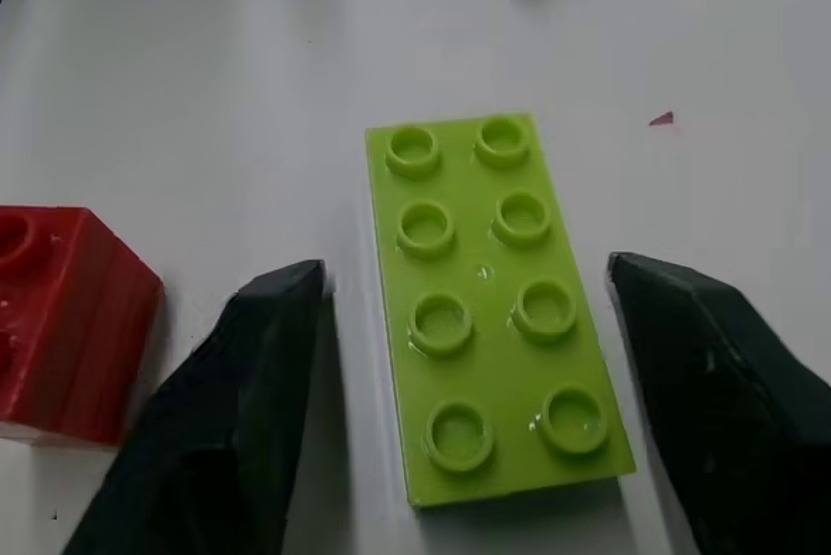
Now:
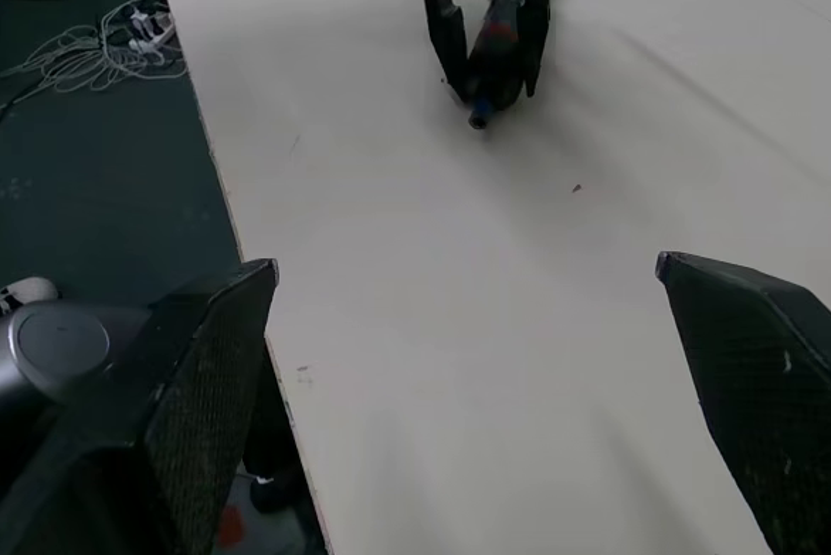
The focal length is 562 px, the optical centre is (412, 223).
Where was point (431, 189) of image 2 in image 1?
[384, 45]
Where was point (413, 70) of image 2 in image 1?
out of view
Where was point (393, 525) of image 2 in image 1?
out of view
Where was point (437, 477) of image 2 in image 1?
out of view
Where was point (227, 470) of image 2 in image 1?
on the gripper
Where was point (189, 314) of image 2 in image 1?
on the gripper
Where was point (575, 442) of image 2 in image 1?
out of view
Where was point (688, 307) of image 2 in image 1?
on the gripper
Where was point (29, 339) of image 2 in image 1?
out of view
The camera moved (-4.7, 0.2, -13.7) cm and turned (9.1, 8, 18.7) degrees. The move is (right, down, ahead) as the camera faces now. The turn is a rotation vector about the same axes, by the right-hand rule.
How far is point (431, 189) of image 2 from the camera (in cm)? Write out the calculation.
In image 1: (384, 45)
Lens distortion: small
Without the rotation = (384, 45) rotated by (-9.1, -8, -18.7) degrees = (267, 166)
Parallax in x = 267 - 431 = -164 px
Pixels from centre = 267 - 412 = -145 px
Depth = (focal length × move right - pixels from centre × move ahead) / parallax = (562 × (-4.7) - (-145) × (-13.7)) / (-164) = (-2641.4 - 1986.5) / (-164) = -4627.9 / (-164) = 28.2 cm
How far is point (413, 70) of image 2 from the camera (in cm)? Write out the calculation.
In image 1: out of view, so can't triangulate
Depth by eye ≈ 34.0 cm
